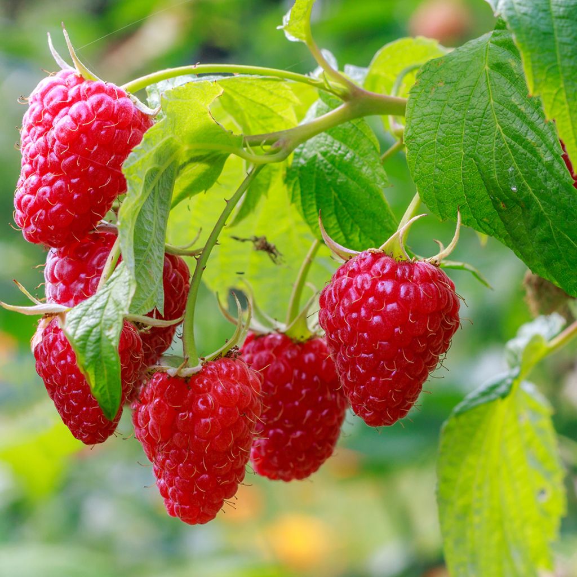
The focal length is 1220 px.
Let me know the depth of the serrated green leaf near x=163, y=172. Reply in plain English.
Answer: Somewhere near 6.7 inches.
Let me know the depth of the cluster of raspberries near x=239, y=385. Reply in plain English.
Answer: Somewhere near 7.0 inches.
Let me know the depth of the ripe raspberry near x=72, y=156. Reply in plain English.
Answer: Somewhere near 6.7 inches.
